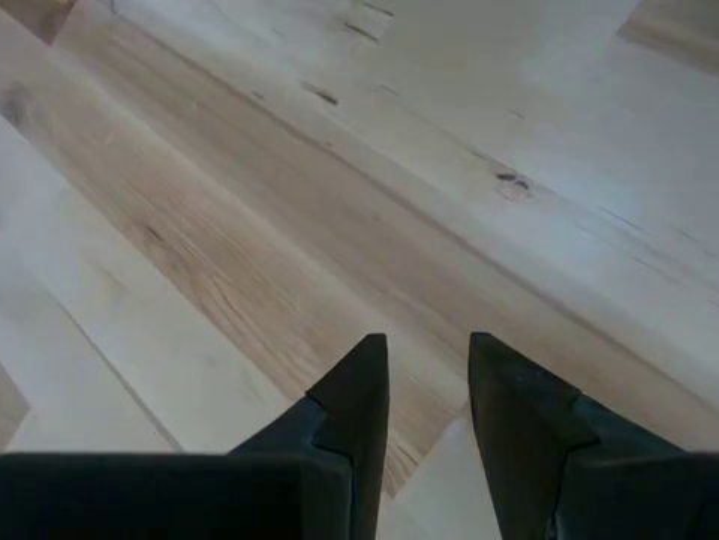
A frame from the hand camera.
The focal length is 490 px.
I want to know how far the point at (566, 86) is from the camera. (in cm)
14.6 centimeters

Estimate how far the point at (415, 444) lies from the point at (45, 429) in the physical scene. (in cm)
16.7 centimeters

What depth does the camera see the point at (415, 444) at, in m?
0.149 meters

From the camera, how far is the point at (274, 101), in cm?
18.9 centimeters

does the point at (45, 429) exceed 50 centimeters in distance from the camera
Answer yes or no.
no

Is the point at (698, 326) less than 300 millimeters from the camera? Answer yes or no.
yes

